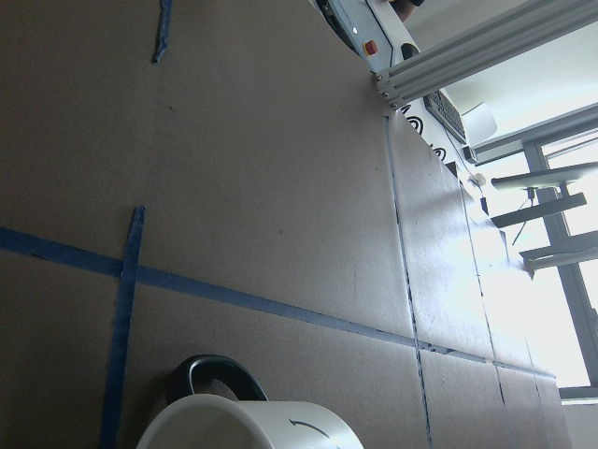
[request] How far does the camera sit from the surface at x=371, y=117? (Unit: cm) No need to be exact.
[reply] roughly 62 cm
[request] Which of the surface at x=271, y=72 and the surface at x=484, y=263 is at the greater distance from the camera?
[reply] the surface at x=484, y=263
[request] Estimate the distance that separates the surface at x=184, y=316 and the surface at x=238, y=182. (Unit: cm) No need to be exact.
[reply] roughly 12 cm
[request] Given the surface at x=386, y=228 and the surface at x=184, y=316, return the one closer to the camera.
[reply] the surface at x=184, y=316
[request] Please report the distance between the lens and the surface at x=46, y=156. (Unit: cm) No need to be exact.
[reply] roughly 21 cm
